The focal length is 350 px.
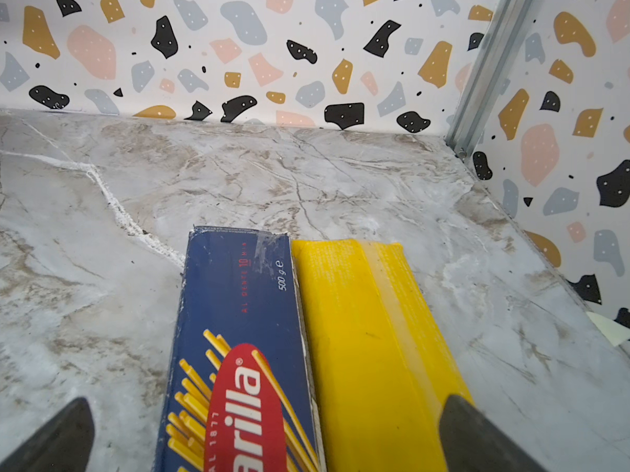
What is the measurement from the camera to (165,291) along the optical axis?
235 mm

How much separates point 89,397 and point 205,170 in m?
0.22

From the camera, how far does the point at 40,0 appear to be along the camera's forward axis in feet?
1.16

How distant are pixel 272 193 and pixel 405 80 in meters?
0.27

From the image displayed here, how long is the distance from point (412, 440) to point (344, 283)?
87 millimetres

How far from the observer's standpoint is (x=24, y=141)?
33.2 centimetres

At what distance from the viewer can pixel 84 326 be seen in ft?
0.67

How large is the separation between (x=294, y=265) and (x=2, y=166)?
0.30 m

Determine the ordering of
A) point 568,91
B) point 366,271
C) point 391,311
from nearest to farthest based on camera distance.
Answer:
point 391,311 < point 366,271 < point 568,91

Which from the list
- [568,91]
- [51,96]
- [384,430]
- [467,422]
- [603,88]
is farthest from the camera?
[51,96]

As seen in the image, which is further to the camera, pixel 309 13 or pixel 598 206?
pixel 309 13

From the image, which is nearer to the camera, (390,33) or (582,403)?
(582,403)

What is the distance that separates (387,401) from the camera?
0.595ft

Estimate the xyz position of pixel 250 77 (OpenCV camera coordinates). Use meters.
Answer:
(-0.087, -0.196, 0.445)

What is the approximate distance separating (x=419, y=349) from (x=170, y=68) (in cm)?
41.5

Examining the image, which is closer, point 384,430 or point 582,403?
point 384,430

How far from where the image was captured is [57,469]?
2.92 inches

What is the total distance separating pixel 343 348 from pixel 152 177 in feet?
0.79

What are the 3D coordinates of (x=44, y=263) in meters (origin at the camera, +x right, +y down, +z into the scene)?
(-0.196, 0.019, 0.232)

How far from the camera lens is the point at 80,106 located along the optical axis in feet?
1.41

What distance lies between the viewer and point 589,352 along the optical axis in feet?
0.88

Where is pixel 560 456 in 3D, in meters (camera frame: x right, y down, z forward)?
(0.127, 0.108, 0.213)

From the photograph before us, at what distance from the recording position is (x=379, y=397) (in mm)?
182
